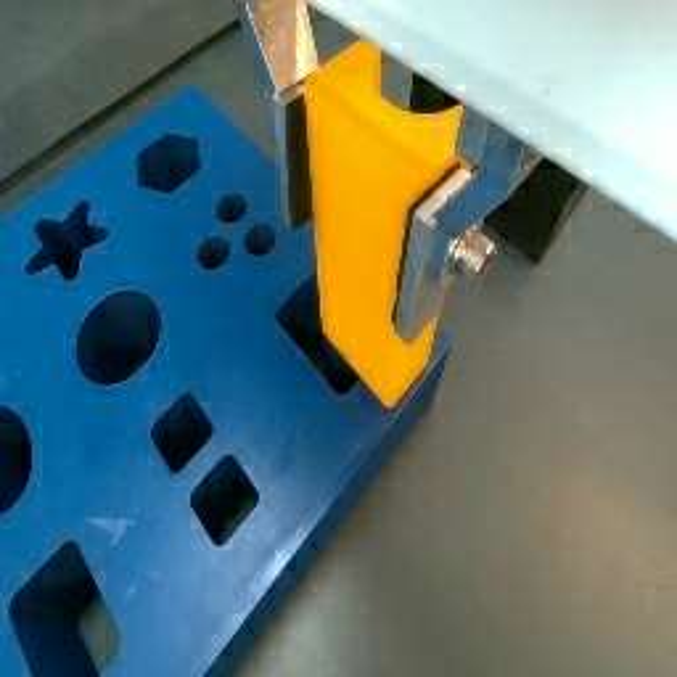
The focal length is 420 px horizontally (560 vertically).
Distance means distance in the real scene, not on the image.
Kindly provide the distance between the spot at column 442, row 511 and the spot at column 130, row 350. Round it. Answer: 19 centimetres
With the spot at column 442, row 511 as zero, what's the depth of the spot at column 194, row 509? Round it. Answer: -4 centimetres
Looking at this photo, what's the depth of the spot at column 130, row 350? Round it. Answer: 25 centimetres
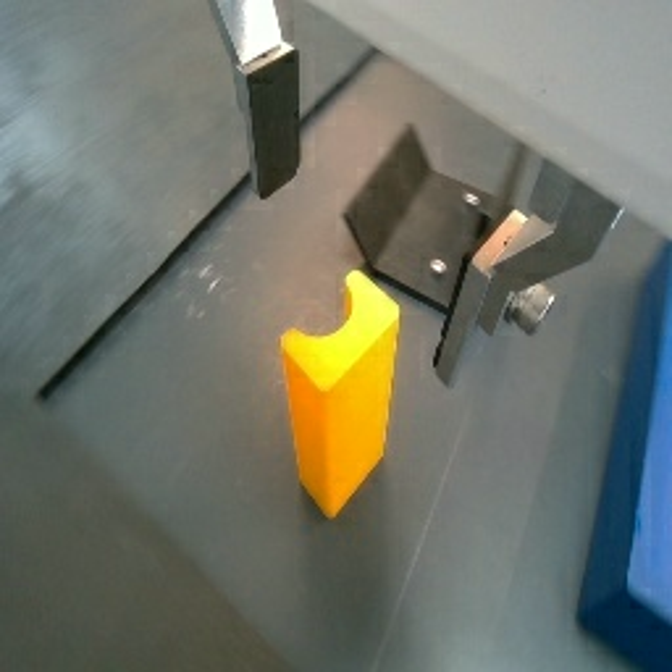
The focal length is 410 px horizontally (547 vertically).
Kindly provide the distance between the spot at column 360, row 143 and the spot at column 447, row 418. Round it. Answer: 26 centimetres
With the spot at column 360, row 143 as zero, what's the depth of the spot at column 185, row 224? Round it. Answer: -8 centimetres
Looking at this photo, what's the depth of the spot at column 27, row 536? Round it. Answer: 18 centimetres
